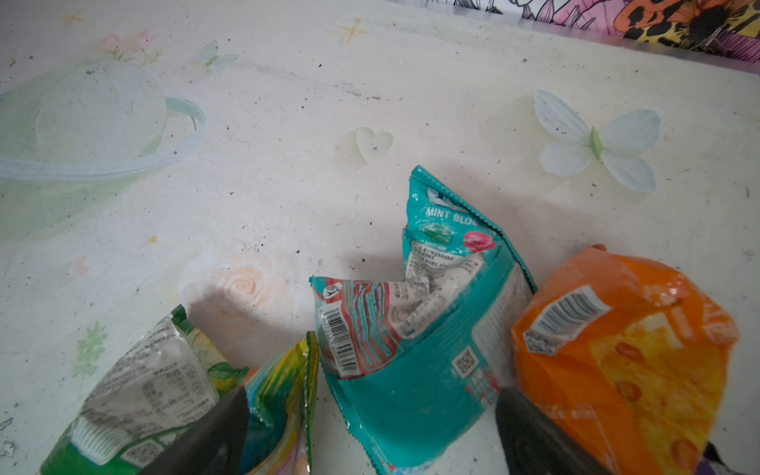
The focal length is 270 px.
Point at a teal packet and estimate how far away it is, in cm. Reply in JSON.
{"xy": [414, 371], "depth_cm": 12.6}
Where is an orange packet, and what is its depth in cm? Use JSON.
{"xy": [624, 361], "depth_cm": 12.2}
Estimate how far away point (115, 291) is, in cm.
20.4
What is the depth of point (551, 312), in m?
0.113
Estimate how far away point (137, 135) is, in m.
0.250
